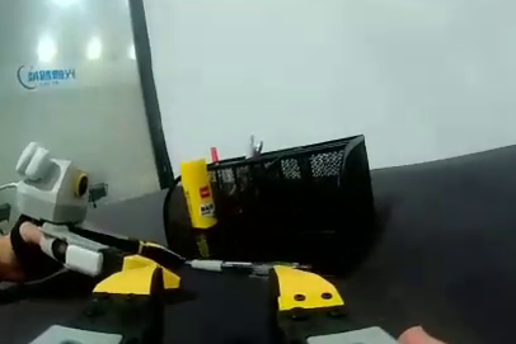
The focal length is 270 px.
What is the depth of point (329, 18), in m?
0.542
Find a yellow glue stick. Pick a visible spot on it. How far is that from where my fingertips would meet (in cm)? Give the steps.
Where the fingertips would meet: at (242, 255), depth ≈ 12.8 cm
Yellow glue stick: at (192, 170), depth ≈ 29.1 cm
Ahead = object depth - fingertip depth = 29.1 - 12.8 = 16.3 cm
Right of the fingertips ≈ -4.1 cm
Down from the fingertips ≈ -2.8 cm
Total distance = sqrt(ahead^2 + right^2 + down^2) = sqrt(16.3^2 + (-4.1)^2 + (-2.8)^2) = 17.0 cm
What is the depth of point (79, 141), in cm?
94.0
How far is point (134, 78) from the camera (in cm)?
112.2
